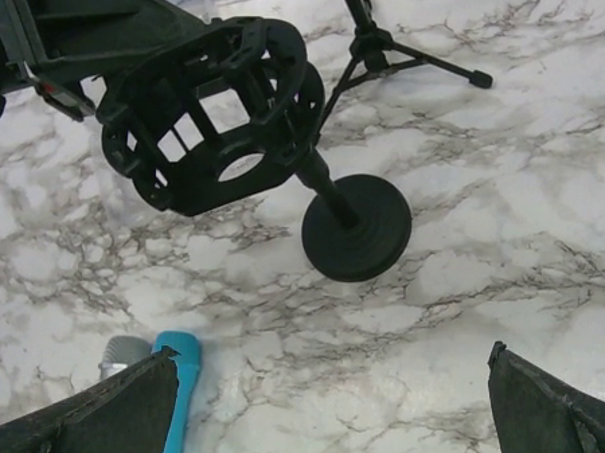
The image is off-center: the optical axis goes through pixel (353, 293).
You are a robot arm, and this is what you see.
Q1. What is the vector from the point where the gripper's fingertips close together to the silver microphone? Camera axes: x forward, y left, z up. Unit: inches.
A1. (14.6, 8.7, -1.5)

